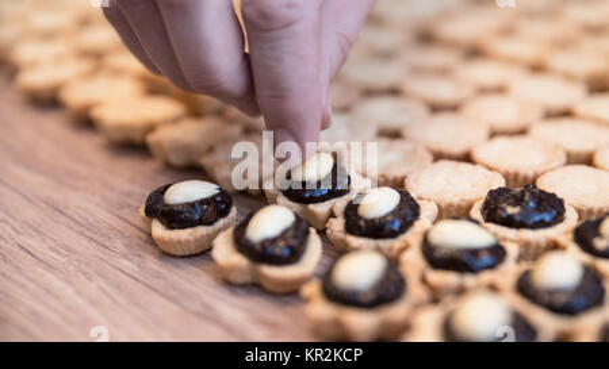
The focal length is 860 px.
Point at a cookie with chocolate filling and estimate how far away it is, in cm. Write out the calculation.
Location: (474, 321)
Endpoints: (413, 321), (543, 330)
Apparent size = sqrt((543 - 413)^2 + (330 - 321)^2) = 130 px
True size ≈ 4.2 cm
Distance = focal length * true size / apparent size = 860 * 4.2 / 130 = 27.8 cm
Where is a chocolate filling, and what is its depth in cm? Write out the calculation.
Location: (516, 325)
Endpoints: (444, 331), (536, 330)
Apparent size = sqrt((536 - 444)^2 + (331 - 330)^2) = 92 px
True size ≈ 3.0 cm
Distance = focal length * true size / apparent size = 860 * 3.0 / 92 = 28.0 cm
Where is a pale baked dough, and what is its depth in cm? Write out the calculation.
Location: (264, 271)
Endpoints: (214, 261), (316, 268)
Apparent size = sqrt((316 - 214)^2 + (268 - 261)^2) = 102 px
True size ≈ 3.7 cm
Distance = focal length * true size / apparent size = 860 * 3.7 / 102 = 31.2 cm
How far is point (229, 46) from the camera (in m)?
0.301
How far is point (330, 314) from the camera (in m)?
0.281
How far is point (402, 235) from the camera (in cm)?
31.6
